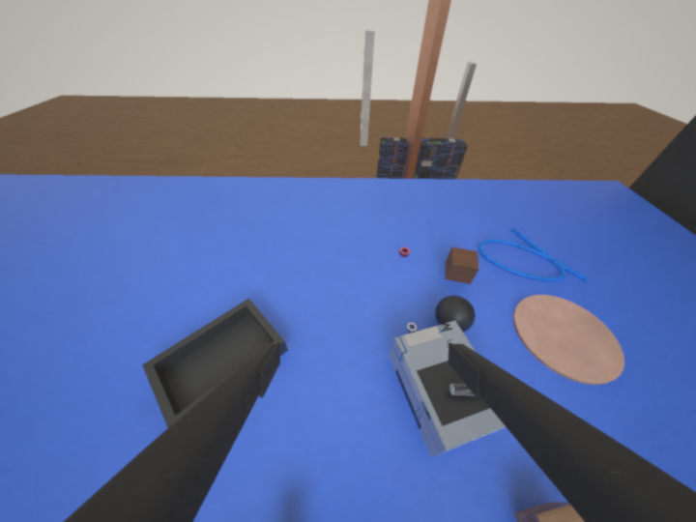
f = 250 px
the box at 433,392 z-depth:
19.7 cm
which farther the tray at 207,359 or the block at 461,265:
the block
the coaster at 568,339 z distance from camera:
27.1 cm
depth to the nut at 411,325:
28.2 cm
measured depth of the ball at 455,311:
25.5 cm
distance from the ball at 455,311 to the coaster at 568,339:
13.3 cm
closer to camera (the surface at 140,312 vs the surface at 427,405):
the surface at 427,405
